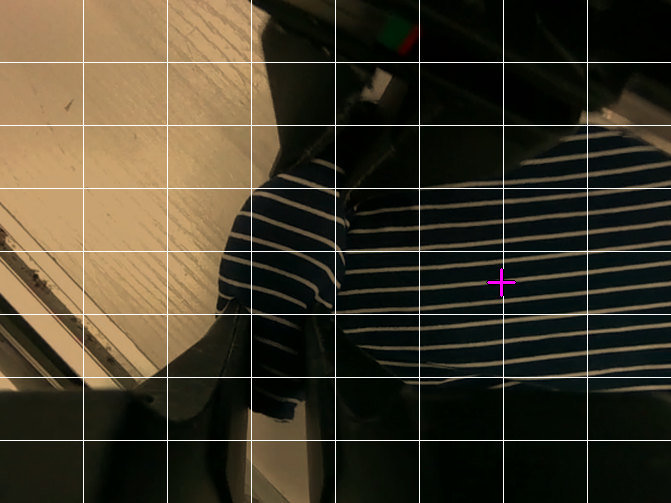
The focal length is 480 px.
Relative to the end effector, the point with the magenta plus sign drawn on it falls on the right.
